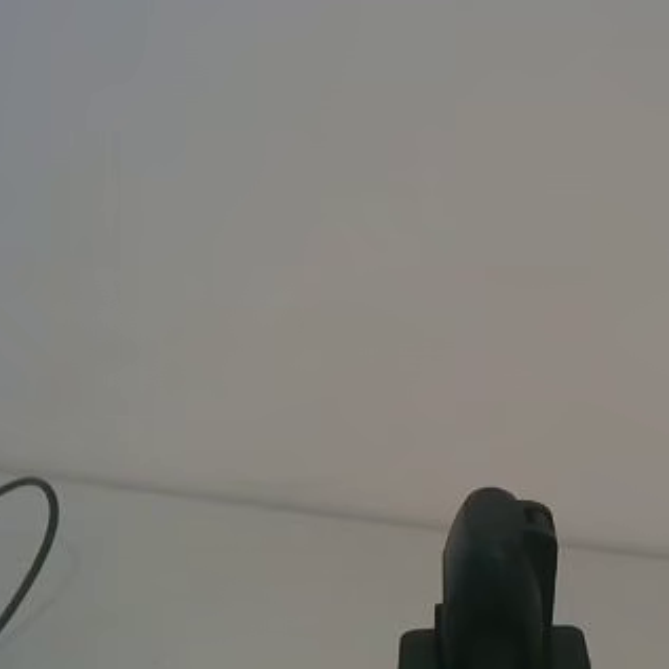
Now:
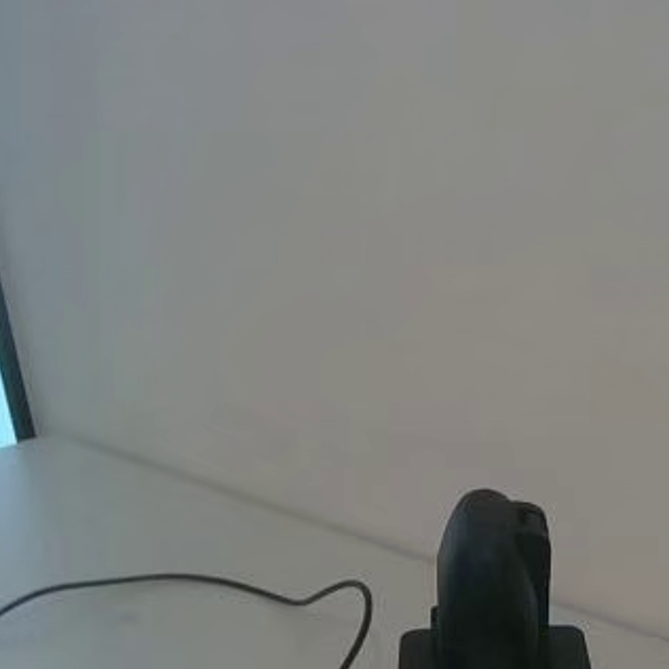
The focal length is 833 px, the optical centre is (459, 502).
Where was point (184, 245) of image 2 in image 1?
out of view
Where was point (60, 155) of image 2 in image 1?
out of view
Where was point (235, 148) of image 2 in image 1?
out of view
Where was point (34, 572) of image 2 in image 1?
out of view
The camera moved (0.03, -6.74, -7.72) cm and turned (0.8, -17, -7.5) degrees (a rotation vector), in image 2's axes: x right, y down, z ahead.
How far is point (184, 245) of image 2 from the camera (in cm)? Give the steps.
Same point in image 1: out of view, so can't triangulate
Estimated depth ≈ 75.2 cm
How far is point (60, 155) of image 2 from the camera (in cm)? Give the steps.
Same point in image 1: out of view, so can't triangulate
Estimated depth ≈ 80.0 cm
